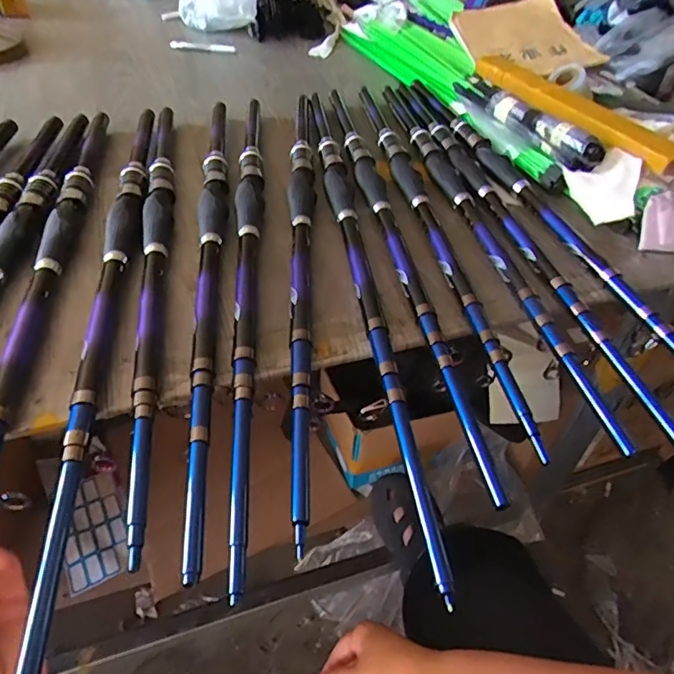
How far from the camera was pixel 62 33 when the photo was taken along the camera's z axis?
103.1cm

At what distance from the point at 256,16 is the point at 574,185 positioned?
2.525 feet

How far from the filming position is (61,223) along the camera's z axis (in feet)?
1.714

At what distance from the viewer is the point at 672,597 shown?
3.567 feet

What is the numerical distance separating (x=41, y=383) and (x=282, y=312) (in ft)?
0.656

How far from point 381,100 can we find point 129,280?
518 mm

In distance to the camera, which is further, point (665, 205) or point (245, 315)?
point (665, 205)

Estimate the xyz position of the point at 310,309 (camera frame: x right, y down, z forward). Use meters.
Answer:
(-0.024, -0.025, 0.472)

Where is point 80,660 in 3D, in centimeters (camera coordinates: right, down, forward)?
(-39.2, 49.4, 79.9)

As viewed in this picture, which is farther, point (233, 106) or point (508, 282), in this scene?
point (233, 106)

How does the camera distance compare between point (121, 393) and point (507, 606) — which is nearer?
point (121, 393)

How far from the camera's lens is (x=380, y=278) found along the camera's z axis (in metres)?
0.521

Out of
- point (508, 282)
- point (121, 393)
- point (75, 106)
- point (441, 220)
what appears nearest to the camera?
point (121, 393)

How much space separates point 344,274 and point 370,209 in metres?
0.116

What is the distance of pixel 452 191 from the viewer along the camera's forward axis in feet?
2.010

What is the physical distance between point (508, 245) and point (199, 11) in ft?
2.889

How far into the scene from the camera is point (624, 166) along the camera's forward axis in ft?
1.947

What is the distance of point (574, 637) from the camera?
19.27 inches

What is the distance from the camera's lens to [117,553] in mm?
953

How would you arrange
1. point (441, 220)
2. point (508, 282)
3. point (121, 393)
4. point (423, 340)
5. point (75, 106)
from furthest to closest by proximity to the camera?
point (75, 106)
point (441, 220)
point (508, 282)
point (423, 340)
point (121, 393)

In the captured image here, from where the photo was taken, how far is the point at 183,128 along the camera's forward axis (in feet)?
2.423

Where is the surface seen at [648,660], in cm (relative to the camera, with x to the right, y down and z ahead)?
(59.1, 61.3, 99.3)

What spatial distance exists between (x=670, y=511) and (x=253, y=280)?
114.4 cm
